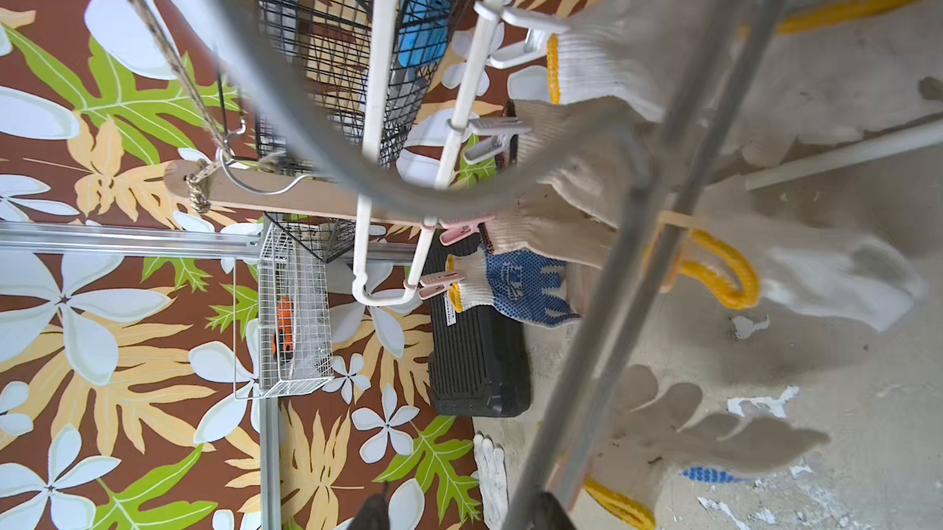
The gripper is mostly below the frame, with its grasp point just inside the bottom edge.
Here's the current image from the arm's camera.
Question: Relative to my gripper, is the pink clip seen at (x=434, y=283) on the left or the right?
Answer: Left.

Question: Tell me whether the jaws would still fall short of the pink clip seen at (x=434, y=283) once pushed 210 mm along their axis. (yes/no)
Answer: Yes.

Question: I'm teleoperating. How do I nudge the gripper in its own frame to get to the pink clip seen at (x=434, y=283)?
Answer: Left: 27 mm, down: 72 mm, forward: 317 mm.

